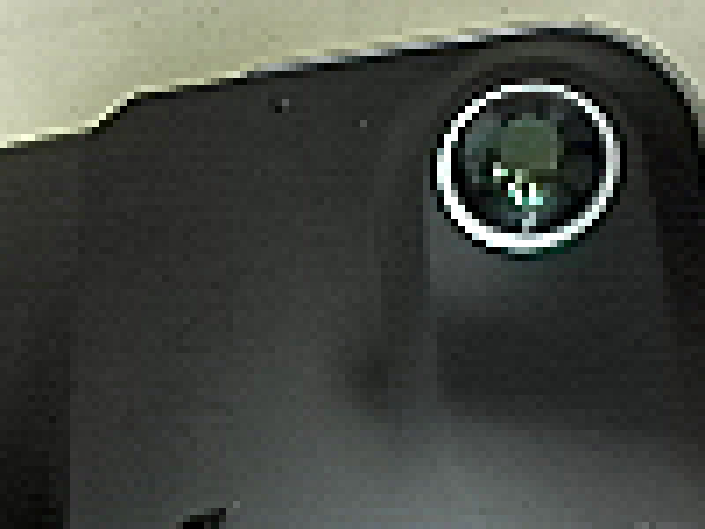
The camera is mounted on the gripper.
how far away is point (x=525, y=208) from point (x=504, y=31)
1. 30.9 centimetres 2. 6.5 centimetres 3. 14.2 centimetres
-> 2.
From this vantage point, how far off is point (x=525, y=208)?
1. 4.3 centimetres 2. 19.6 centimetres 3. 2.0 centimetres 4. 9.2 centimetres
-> 2.
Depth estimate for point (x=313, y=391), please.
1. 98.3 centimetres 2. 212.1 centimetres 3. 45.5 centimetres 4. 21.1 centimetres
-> 4.
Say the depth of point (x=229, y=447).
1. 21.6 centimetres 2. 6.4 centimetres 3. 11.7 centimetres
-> 1.
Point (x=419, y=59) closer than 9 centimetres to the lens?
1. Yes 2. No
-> 2.
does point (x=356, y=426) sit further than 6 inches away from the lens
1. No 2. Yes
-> 2.
